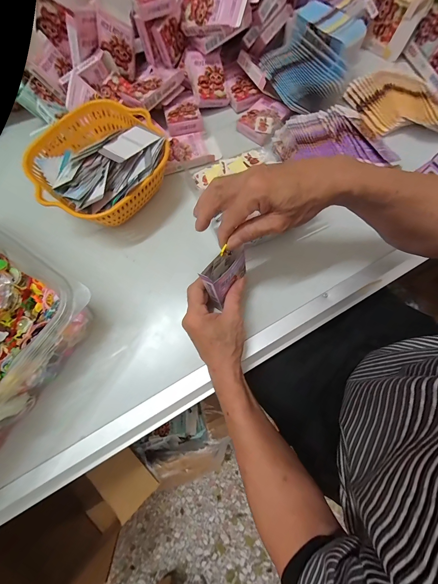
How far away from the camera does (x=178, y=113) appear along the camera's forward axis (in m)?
0.459

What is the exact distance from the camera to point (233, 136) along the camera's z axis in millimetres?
495

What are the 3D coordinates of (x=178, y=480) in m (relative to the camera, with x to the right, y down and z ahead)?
(-0.114, 0.537, 0.694)

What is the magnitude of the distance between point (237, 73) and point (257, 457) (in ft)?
2.292

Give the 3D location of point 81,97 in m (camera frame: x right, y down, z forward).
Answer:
(-0.252, -0.359, 0.448)

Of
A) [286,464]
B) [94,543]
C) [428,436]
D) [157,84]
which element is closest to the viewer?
[428,436]

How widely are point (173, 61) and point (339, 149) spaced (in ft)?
1.210

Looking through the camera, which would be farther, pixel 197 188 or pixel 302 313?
pixel 197 188

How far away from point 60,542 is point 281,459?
0.886 metres

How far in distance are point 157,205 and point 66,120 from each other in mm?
203

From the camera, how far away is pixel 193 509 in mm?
874

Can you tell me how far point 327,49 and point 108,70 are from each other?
42.0 cm

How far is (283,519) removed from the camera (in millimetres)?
266

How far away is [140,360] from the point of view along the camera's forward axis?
1.324 feet

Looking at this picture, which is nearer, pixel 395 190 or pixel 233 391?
pixel 395 190

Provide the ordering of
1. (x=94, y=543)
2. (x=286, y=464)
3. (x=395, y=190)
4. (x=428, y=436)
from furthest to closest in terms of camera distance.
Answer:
(x=94, y=543) → (x=286, y=464) → (x=395, y=190) → (x=428, y=436)

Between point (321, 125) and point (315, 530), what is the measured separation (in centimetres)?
59.7

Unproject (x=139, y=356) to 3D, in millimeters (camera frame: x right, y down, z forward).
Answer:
(-132, 108, 405)

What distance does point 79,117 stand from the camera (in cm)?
42.2

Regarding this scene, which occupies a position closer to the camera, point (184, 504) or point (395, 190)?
point (395, 190)

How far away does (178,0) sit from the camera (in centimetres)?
42.7

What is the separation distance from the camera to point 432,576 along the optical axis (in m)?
0.164

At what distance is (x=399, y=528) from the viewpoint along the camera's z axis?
0.648 ft
